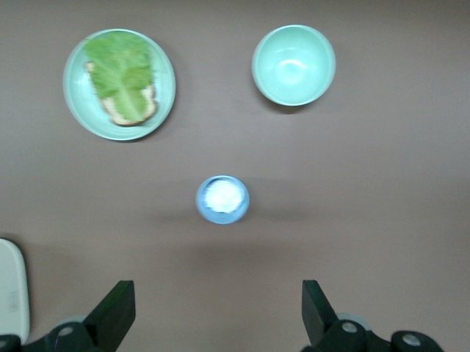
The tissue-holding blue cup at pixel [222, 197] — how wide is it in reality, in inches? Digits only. 3.9
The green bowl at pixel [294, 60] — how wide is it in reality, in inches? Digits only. 5.5
